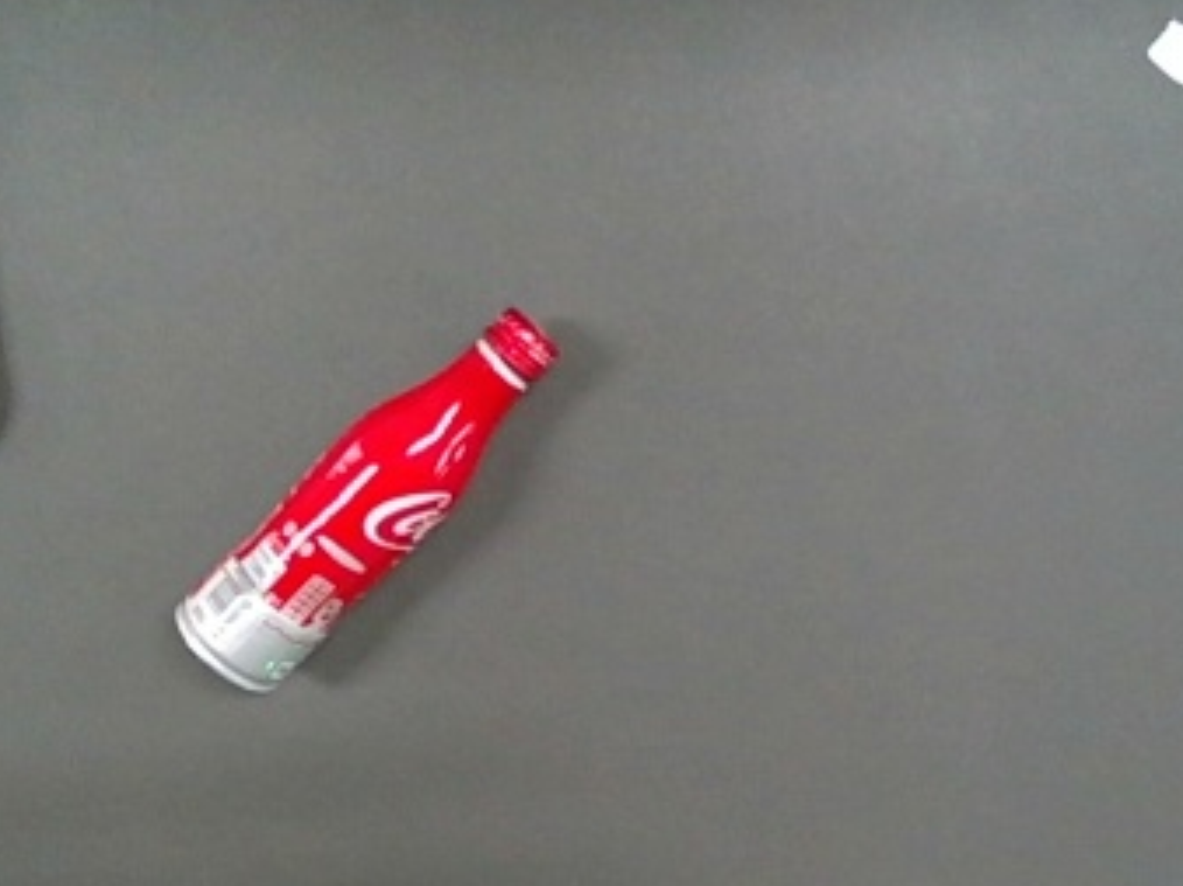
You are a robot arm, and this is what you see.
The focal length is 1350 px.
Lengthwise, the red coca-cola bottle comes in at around 18 cm.
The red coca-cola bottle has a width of 5 cm.
